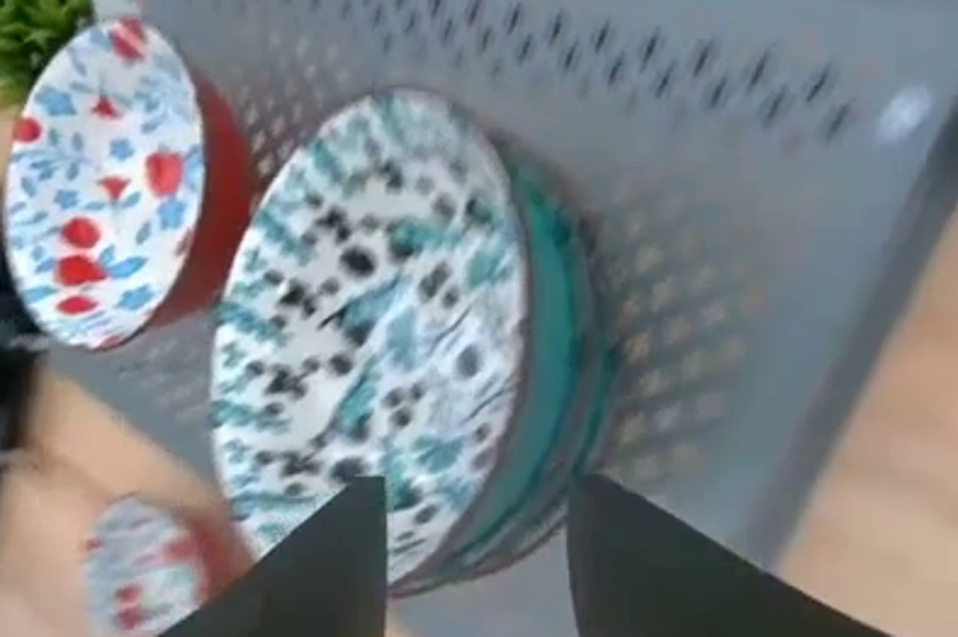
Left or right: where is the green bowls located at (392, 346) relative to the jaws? I'd say left.
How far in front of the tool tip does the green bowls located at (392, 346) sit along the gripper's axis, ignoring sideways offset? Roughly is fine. It's 0.12m.
